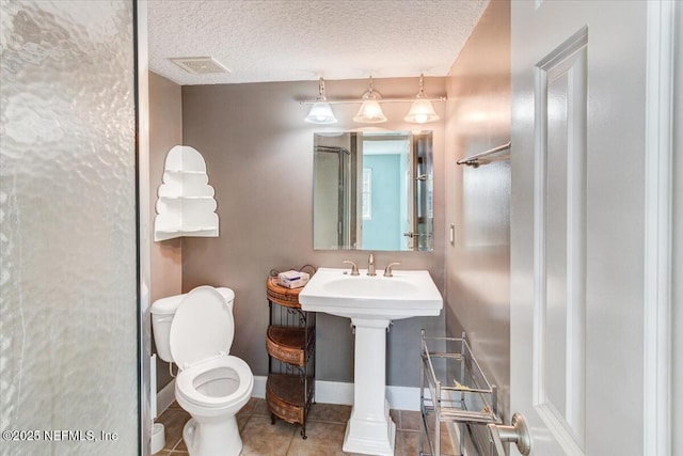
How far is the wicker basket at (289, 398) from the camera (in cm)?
208.0
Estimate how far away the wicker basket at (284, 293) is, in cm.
207.0
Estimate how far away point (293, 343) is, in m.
2.082
